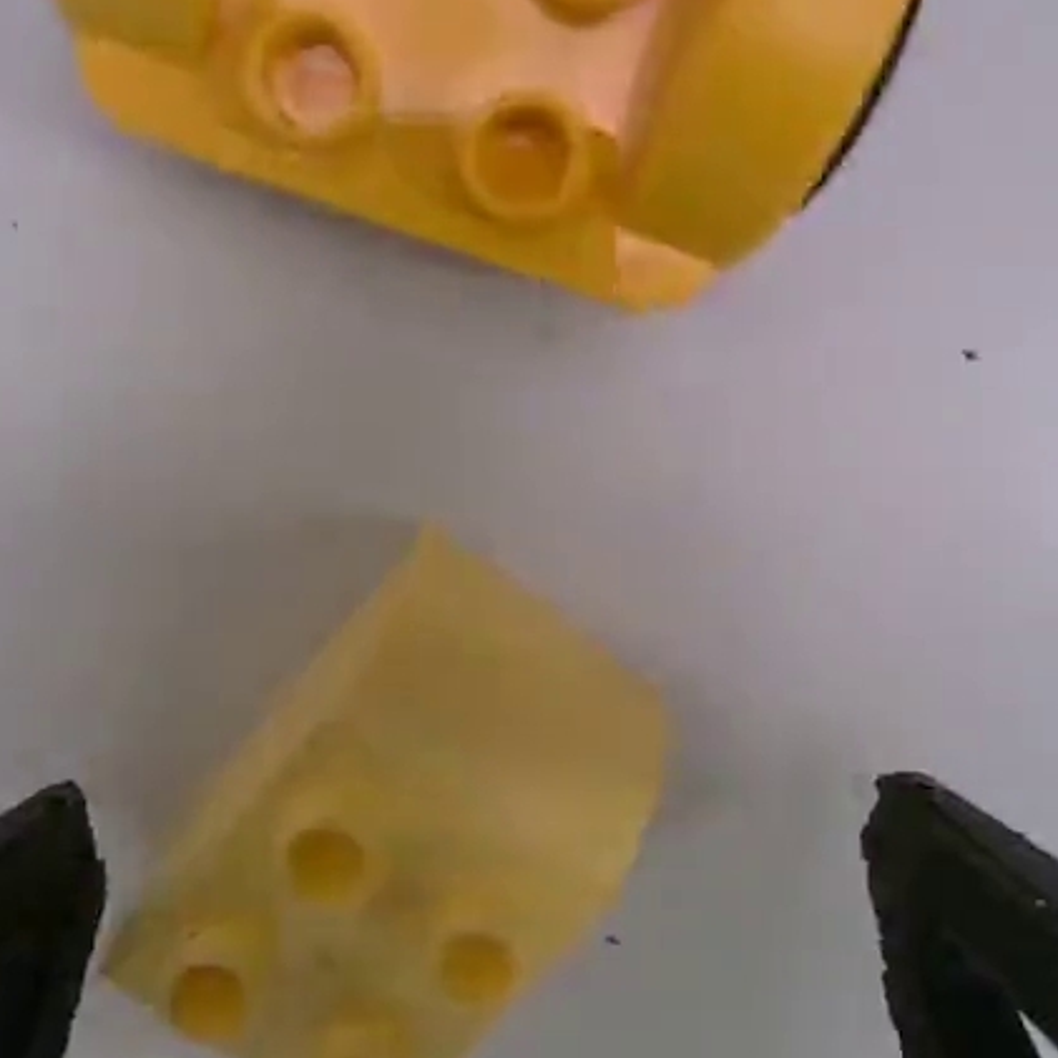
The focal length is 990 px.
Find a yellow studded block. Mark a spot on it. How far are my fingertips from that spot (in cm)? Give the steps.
Where the fingertips would meet: pixel (486, 833), depth ~ 9.5 cm
Yellow studded block: pixel (579, 76), depth ~ 7.0 cm
Forward = object depth - fingertip depth = 7.0 - 9.5 = -2.5 cm
Right of the fingertips ~ 0.7 cm
Down from the fingertips ~ -6.3 cm
Distance = sqrt(forward**2 + right**2 + down**2) = sqrt((-2.5)**2 + 0.7**2 + (-6.3)**2) = 6.8 cm
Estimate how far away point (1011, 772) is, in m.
0.111
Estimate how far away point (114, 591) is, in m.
0.099
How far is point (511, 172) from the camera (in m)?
0.072
